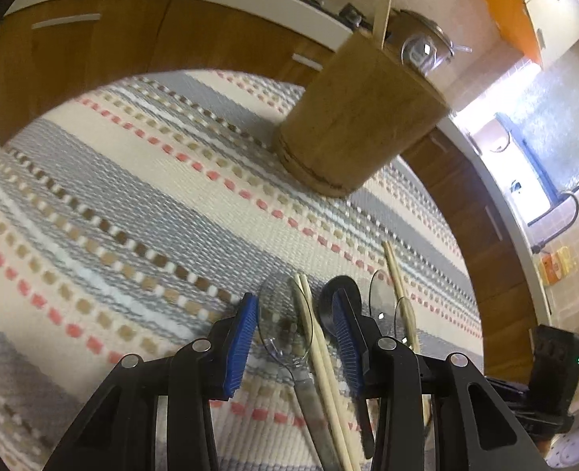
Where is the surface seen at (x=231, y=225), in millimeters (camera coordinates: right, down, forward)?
(-36, -6, 149)

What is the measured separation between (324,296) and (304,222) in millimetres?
58

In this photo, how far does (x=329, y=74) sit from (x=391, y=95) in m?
0.05

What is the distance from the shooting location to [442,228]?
33.3 cm

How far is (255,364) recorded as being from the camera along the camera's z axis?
0.12 meters

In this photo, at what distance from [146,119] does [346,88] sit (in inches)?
5.67

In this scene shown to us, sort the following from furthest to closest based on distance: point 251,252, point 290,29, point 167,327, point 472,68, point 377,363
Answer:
point 472,68 → point 290,29 → point 251,252 → point 167,327 → point 377,363

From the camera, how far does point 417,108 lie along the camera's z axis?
12.4 centimetres

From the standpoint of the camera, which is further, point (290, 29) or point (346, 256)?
point (290, 29)

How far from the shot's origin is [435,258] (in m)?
0.28

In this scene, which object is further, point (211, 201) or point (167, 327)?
point (211, 201)

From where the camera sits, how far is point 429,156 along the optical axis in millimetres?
717

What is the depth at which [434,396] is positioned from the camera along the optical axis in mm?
61

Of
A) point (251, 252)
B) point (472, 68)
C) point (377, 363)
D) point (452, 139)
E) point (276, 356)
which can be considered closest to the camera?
point (377, 363)

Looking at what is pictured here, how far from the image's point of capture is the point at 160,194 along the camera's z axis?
0.13 metres

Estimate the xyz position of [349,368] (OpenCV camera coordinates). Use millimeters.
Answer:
(22, 50, 81)

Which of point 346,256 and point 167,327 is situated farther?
point 346,256

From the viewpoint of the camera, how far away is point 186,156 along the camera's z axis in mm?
153

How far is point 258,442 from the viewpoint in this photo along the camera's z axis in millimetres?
96

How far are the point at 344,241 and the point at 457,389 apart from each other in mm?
152

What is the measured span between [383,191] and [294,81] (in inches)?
11.47

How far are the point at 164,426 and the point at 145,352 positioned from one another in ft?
0.13

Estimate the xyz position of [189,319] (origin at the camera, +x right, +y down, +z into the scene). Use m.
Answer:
(-0.051, 0.042, 0.112)
